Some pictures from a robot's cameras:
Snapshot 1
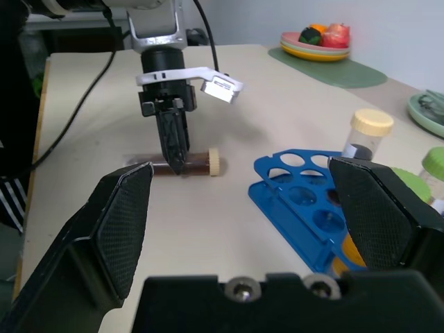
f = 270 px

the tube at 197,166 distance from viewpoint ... 337 mm
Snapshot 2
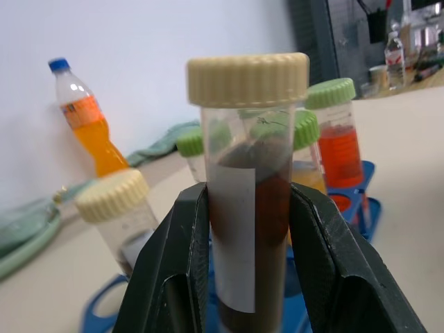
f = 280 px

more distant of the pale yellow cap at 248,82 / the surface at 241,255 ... the surface at 241,255
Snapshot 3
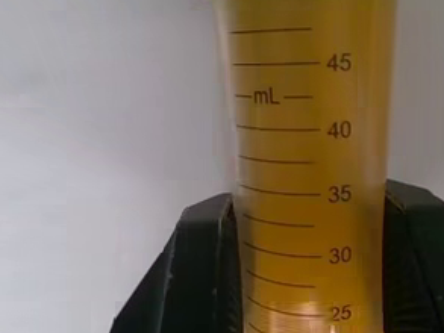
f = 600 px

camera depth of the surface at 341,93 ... 78 mm
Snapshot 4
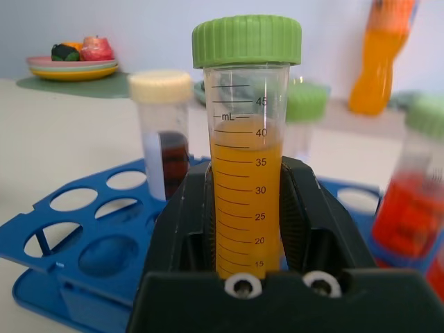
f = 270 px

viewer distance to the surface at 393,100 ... 501 mm
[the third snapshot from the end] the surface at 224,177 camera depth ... 79 mm
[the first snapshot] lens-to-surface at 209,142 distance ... 401 mm
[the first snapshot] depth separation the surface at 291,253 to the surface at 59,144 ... 113 mm
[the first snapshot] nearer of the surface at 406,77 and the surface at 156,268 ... the surface at 156,268
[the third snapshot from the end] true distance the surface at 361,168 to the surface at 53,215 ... 419 mm
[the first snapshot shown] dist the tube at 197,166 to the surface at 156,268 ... 135 mm
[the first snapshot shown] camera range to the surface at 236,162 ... 368 mm
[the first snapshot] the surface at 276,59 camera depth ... 760 mm
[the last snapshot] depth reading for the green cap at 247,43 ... 72 mm
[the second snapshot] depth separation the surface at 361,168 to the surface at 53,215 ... 203 mm
